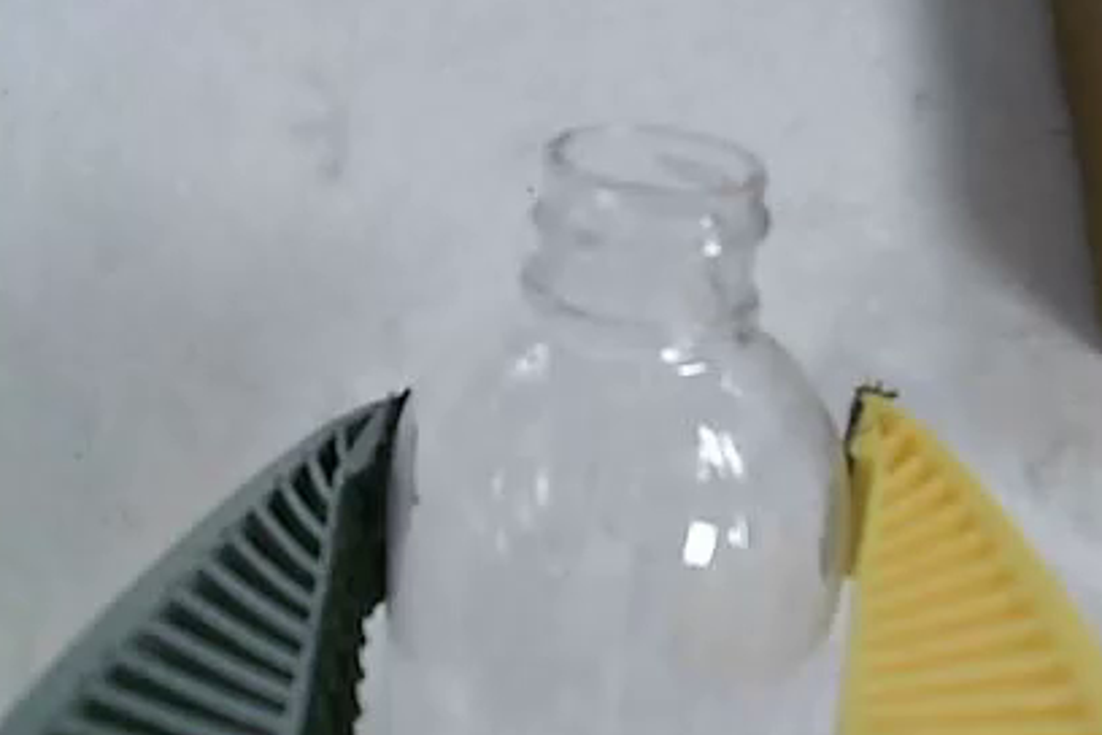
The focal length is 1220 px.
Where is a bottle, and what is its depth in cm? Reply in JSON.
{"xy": [622, 501], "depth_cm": 12.2}
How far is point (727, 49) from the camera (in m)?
0.27
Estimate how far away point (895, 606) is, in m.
0.11
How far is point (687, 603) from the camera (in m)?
0.12
